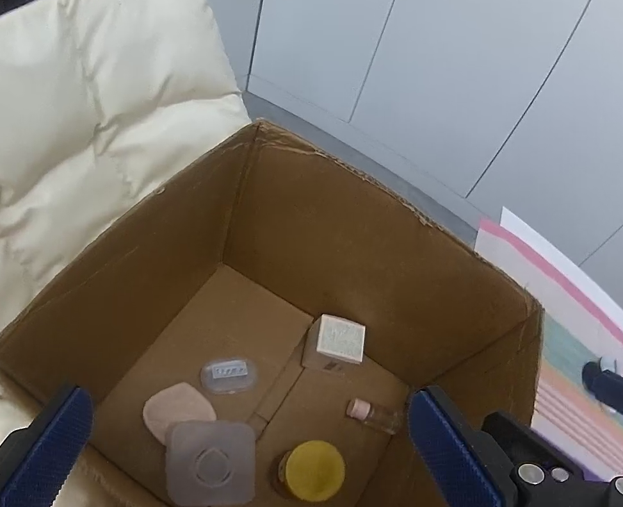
Input: Point to a pink cap.
Output: (358,409)
Input: Give the pixel coordinates of a grey square case.
Output: (210,462)
Input: Determine the distance from the surface at (584,363) to the beige puff located at (178,410).
Output: 597 mm
Input: is there a yellow round jar here
Return a boolean.
Output: True
